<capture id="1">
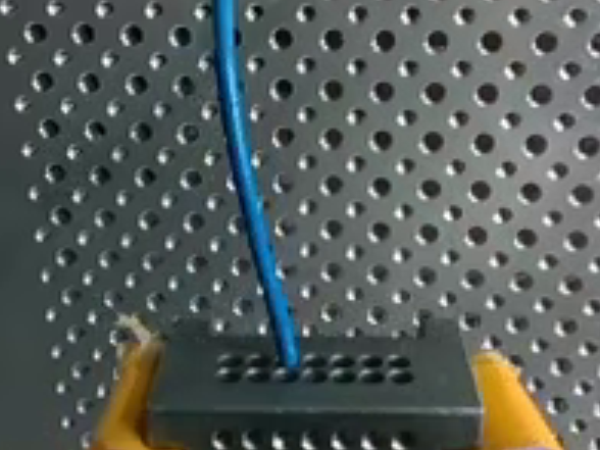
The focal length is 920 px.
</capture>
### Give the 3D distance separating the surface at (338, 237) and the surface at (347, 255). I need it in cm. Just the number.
0.9

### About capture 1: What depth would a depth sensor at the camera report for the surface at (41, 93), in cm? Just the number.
38.3

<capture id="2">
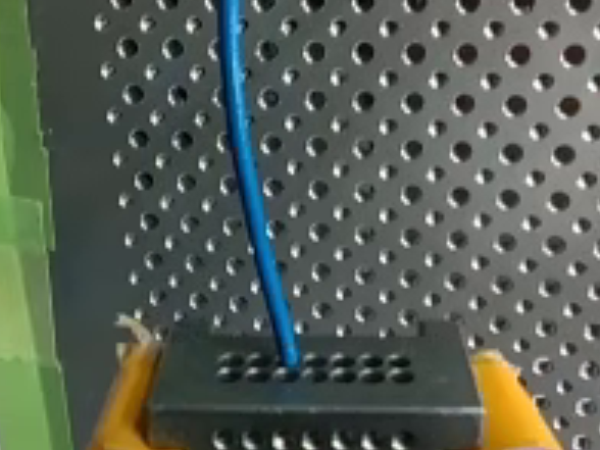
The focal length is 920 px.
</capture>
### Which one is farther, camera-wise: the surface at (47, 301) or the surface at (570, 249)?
surface at (47, 301)

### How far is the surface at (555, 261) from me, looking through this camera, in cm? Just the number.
38.9

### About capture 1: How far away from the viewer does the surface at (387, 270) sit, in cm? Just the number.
39.3

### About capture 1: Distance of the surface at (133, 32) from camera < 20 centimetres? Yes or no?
no

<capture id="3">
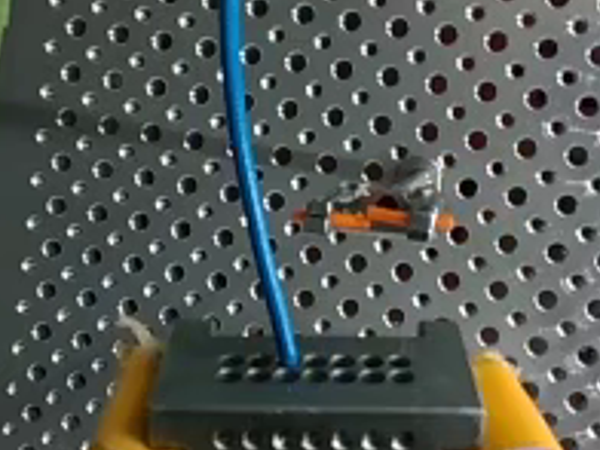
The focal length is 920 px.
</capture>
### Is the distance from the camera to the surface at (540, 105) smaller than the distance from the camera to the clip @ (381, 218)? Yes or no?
no

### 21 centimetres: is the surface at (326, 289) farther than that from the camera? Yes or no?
yes

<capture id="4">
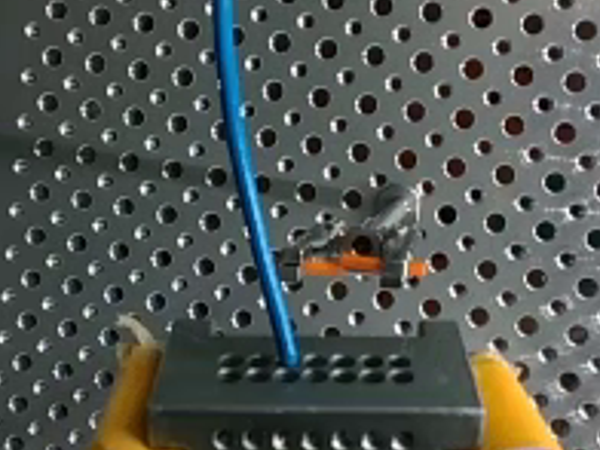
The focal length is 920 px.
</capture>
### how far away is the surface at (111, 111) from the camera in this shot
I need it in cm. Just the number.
40.3

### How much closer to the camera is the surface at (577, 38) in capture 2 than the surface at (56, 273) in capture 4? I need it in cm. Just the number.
6.8

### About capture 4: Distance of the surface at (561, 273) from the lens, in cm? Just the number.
37.4

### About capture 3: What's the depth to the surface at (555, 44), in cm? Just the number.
37.0

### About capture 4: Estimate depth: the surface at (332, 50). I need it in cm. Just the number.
38.6

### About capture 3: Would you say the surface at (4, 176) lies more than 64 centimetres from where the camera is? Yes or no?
no

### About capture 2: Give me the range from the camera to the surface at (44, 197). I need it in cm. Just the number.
42.7

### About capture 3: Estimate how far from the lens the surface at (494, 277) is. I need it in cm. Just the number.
38.2

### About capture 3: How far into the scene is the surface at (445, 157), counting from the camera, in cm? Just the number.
38.5

